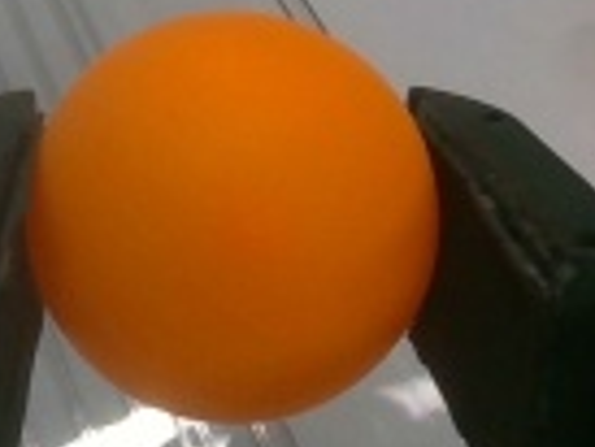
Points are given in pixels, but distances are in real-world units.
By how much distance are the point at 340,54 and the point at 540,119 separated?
161 mm

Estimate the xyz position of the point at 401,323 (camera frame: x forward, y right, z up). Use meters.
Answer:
(0.089, 0.009, -0.009)

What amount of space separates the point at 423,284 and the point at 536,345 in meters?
0.01

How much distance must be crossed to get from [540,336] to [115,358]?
35mm

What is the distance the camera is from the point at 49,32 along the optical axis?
217 millimetres

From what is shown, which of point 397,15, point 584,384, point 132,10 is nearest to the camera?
point 584,384

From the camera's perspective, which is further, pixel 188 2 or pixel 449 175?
pixel 188 2

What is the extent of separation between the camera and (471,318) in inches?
3.43

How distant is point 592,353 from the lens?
0.08 metres

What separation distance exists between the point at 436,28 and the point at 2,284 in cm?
19.2

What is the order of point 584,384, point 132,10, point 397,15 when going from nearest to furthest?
point 584,384, point 132,10, point 397,15

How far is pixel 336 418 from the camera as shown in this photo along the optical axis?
0.19 metres

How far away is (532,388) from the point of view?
79 mm

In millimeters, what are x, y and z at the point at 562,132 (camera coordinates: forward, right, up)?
(243, 63, 23)

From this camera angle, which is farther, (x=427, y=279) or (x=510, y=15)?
(x=510, y=15)

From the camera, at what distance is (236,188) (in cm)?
8.0

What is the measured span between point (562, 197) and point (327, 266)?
0.02m

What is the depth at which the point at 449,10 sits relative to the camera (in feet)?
0.84

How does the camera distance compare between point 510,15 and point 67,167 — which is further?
point 510,15

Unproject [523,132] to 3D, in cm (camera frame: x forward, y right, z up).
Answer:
(9.4, 2.1, 0.9)

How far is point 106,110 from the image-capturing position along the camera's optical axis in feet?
0.28

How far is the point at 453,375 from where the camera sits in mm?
92
